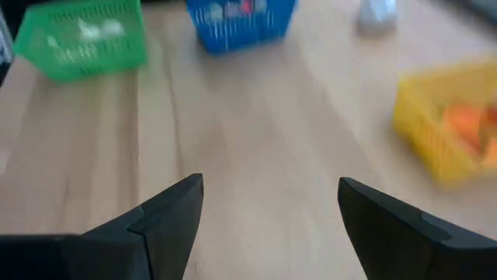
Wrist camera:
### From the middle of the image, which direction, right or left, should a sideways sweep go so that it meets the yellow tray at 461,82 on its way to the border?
right

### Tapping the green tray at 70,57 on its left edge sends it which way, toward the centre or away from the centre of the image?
toward the centre

